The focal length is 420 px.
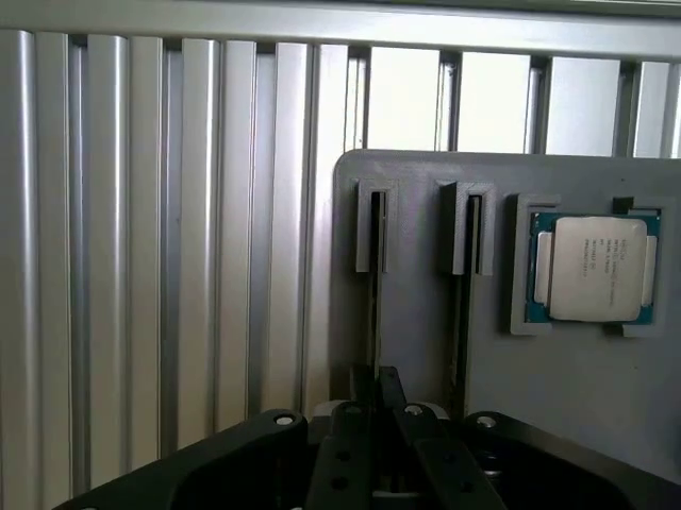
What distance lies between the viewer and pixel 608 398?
18.4 centimetres

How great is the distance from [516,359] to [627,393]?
53 mm

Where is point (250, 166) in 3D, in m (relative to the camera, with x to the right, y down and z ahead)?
(-0.039, -0.041, 0.183)

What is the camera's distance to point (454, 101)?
0.184 meters

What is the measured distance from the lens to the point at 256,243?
0.608ft

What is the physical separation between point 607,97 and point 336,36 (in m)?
0.121

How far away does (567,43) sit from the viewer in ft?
0.591

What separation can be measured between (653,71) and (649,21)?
2.1 centimetres

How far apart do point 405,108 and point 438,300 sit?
8.4cm

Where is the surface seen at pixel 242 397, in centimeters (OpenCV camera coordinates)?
(-4.4, 6.2, 18.8)

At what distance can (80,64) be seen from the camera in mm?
181

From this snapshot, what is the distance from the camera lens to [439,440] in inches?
3.59

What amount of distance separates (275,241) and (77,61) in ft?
0.383

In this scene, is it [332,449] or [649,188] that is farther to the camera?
[649,188]

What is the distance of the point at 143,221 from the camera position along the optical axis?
183 millimetres

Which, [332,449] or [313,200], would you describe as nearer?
[332,449]

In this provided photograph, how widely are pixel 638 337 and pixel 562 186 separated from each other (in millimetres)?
75

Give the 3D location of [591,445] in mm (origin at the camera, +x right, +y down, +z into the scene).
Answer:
(112, 83, 185)

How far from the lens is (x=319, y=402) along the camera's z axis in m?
0.187

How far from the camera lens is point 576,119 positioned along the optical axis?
182mm
